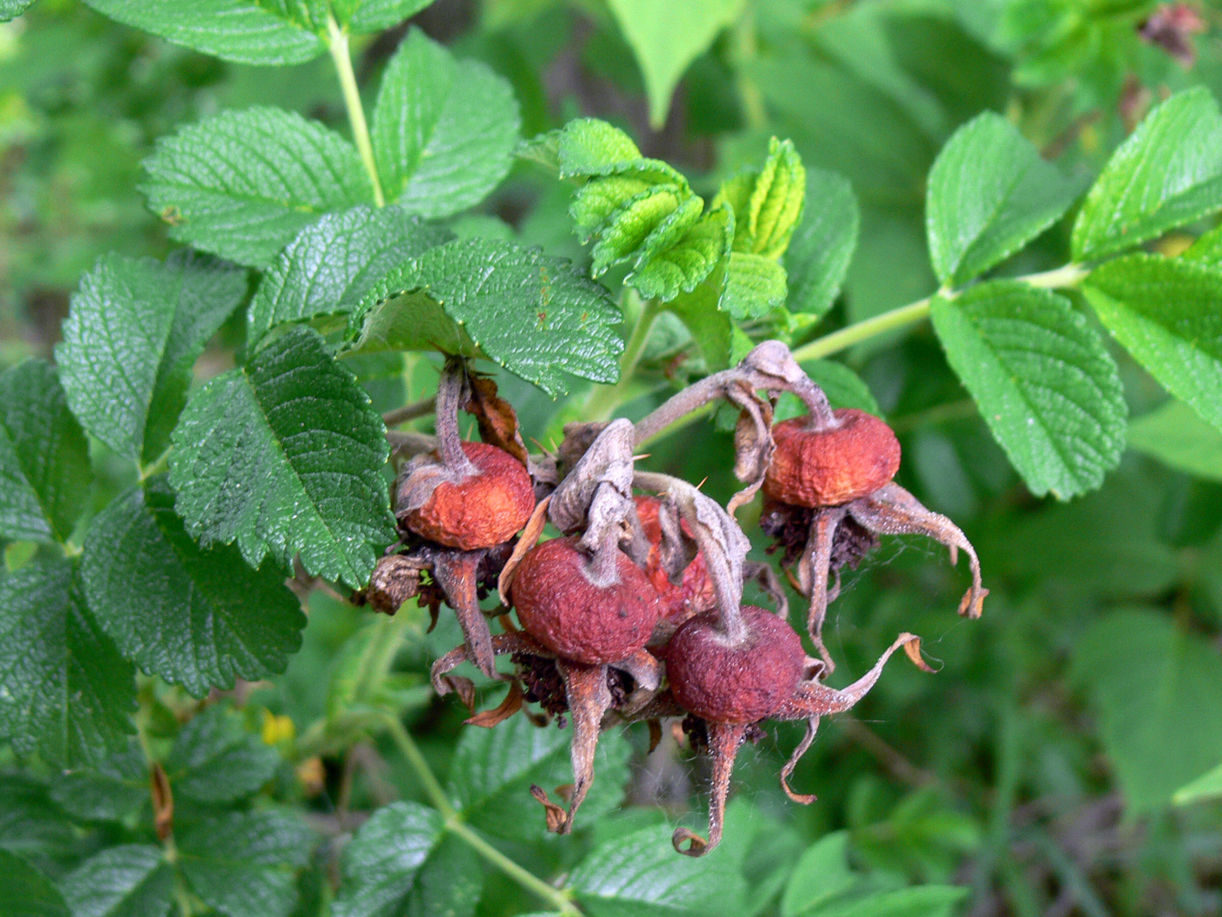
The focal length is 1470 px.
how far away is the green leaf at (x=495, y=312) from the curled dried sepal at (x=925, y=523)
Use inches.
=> I'd say 2.7 in.
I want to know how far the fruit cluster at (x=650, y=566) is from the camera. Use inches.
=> Maybe 8.0 in.
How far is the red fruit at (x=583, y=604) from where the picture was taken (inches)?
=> Roughly 7.3 in.
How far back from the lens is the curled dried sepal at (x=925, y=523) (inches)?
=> Approximately 8.3 in.
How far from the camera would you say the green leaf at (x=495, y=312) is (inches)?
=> 7.6 in from the camera.
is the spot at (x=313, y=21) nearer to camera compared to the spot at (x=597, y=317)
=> no
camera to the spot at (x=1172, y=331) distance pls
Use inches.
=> The depth is 9.5 in.
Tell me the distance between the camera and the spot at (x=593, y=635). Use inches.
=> Somewhere near 7.4 in.
